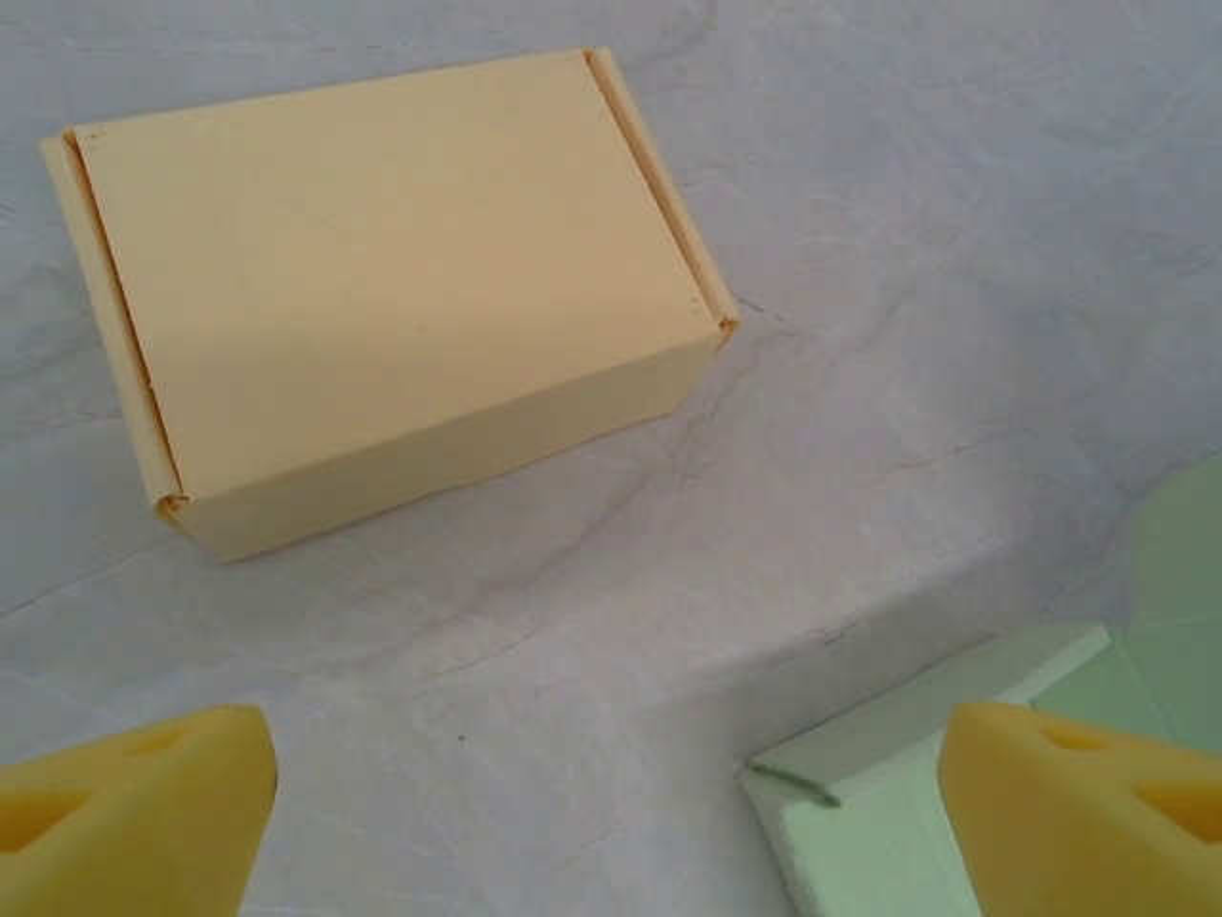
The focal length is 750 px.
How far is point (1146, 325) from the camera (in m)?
0.302
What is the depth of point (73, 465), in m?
0.198
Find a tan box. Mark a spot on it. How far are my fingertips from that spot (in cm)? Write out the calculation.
Where the fingertips would meet: at (606, 744), depth ≈ 9.3 cm
Tan box: at (375, 295), depth ≈ 18.8 cm
Ahead = object depth - fingertip depth = 18.8 - 9.3 = 9.5 cm
Right of the fingertips ≈ -5.7 cm
Down from the fingertips ≈ -7.7 cm
Total distance = √(ahead² + right² + down²) = √(9.5² + (-5.7)² + (-7.7)²) = 13.5 cm
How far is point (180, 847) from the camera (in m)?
0.075
